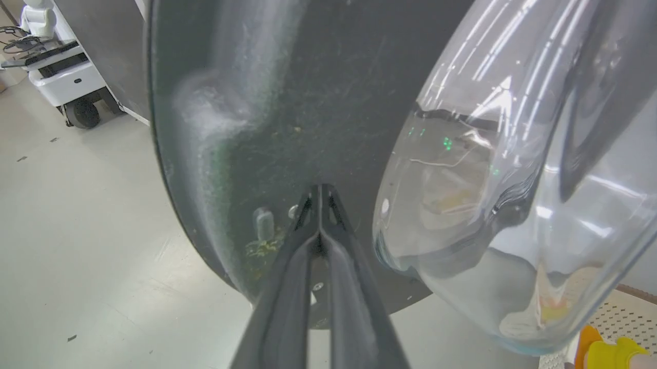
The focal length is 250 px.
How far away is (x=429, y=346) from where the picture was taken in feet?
1.63

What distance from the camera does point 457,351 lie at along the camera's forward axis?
0.48 meters

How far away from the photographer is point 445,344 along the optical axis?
0.49 meters

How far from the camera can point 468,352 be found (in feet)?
1.57

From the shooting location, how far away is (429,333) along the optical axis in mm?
512

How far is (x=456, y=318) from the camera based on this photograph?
0.52 m
